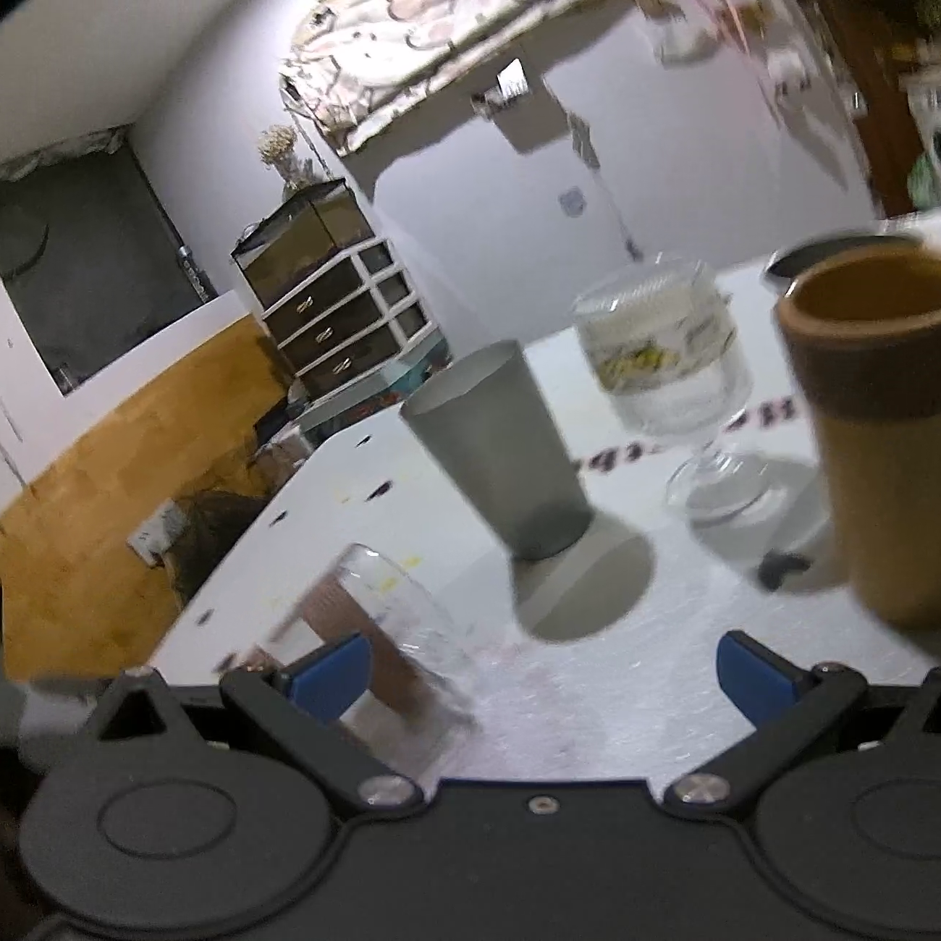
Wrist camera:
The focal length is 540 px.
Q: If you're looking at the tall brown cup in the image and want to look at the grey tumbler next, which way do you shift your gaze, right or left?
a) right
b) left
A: b)
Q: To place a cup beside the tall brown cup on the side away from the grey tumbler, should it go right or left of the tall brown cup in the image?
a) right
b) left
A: a)
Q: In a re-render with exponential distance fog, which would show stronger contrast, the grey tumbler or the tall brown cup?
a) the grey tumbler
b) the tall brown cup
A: b)
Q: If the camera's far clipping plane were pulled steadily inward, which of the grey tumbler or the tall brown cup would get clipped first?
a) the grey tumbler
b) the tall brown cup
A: a)
